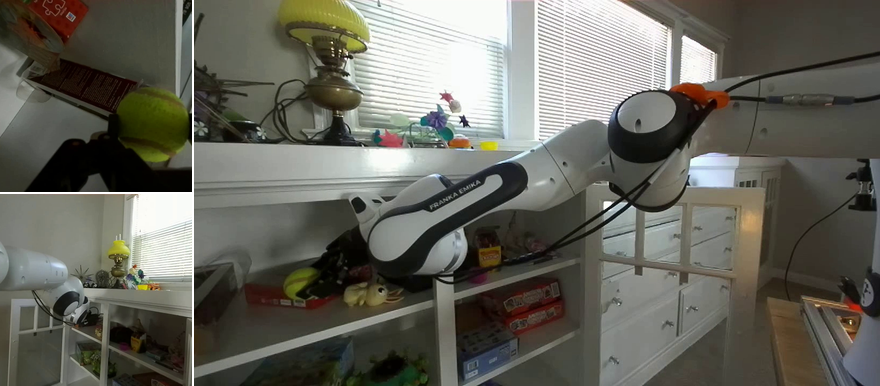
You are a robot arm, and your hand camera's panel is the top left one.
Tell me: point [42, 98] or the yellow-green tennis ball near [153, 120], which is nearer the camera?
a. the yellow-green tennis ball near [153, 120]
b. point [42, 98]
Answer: a.
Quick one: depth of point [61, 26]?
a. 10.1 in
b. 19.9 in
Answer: a.
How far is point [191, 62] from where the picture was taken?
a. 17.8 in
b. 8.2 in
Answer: a.
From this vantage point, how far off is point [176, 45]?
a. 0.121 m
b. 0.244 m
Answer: b.
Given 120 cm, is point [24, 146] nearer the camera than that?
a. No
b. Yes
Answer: b.
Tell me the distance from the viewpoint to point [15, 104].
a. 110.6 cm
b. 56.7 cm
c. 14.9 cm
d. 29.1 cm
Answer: b.
